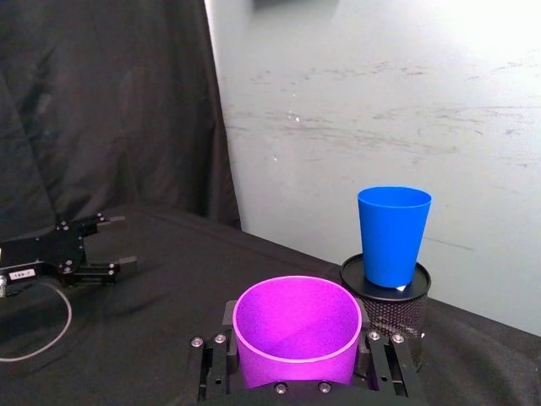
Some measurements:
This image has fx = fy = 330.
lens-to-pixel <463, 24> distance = 54.1cm.
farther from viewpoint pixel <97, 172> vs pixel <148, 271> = Pixel <97, 172>.
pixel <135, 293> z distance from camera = 48.7cm.
